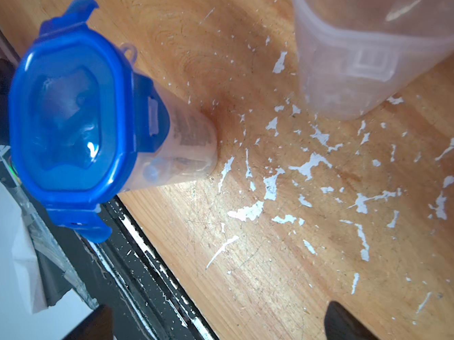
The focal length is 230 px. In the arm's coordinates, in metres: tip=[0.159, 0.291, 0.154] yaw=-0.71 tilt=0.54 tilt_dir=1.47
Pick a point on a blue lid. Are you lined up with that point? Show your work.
Blue lid: at (78, 115)
Spot straight below the gripper: (267, 236)
Gap right in the image ≈ -0.068 m
Gap up in the image ≈ 0.080 m
Image right, in the arm's axes = (cos(yaw), sin(yaw)) = (cos(-0.71), sin(-0.71)) = (0.758, -0.652)
Image up, in the arm's axes = (-sin(yaw), cos(yaw)) = (0.652, 0.758)
Move = gap right × image right + gap up × image up = -0.068 × (0.758, -0.652) + 0.080 × (0.652, 0.758) = (0.001, 0.105) m
Goal = tip + move = (0.159, 0.291) + (0.001, 0.105) = (0.160, 0.396) m
Length of the move = √(0.001² + 0.105²) = 0.105 m
Lined up (within 0.02 m)? 0.105 ≥ 0.02, so no
